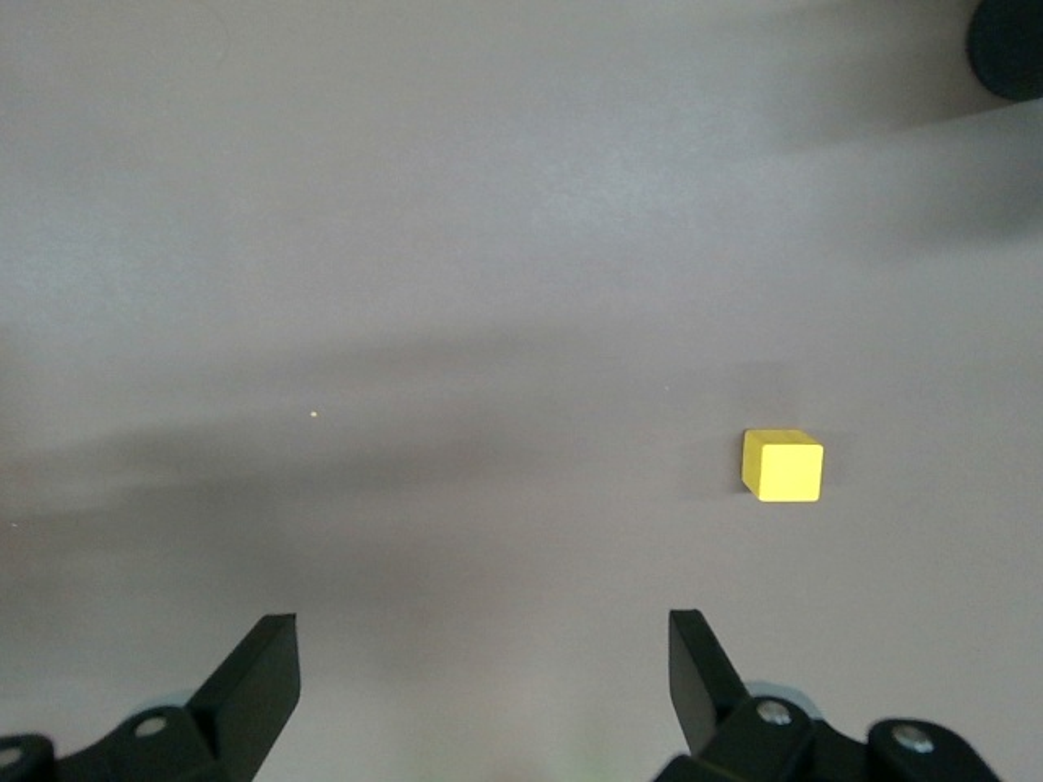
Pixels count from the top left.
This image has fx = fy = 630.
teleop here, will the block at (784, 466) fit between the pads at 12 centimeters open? yes
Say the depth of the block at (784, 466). 0.51 meters
